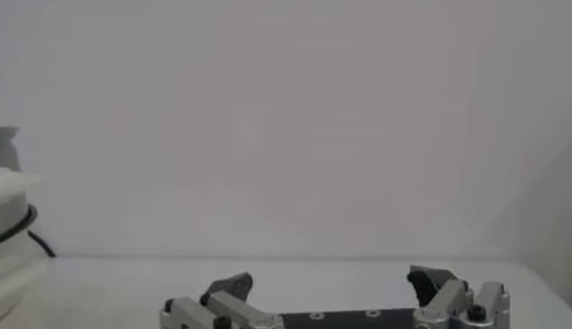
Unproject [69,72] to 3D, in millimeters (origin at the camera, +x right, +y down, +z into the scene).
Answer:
(-306, -130, 575)

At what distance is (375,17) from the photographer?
0.50 metres

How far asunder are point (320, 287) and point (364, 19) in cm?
34.8

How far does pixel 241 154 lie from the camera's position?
1.852 ft

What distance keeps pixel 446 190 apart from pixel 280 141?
24.6cm

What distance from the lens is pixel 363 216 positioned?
558mm

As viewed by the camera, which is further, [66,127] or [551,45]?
[66,127]

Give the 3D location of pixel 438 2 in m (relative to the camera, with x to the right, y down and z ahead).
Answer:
(0.191, -0.201, 0.481)

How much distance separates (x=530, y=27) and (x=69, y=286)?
2.267 feet

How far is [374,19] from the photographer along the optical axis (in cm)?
49.7

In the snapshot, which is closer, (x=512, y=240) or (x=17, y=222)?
(x=17, y=222)

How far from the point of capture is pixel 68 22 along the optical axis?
22.05 inches

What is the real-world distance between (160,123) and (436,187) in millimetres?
404

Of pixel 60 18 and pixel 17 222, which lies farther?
pixel 60 18

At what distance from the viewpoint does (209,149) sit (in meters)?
0.57

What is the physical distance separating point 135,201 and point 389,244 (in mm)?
390

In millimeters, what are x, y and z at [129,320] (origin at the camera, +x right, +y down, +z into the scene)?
(-177, 177, 440)

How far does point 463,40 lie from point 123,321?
1.741 feet

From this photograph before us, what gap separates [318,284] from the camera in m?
0.50

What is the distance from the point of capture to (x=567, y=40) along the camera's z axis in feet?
1.53

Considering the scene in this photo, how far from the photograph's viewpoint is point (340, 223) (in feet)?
1.86

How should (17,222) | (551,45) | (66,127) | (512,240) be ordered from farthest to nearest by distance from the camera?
1. (66,127)
2. (512,240)
3. (551,45)
4. (17,222)

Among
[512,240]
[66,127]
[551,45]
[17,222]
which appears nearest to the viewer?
[17,222]
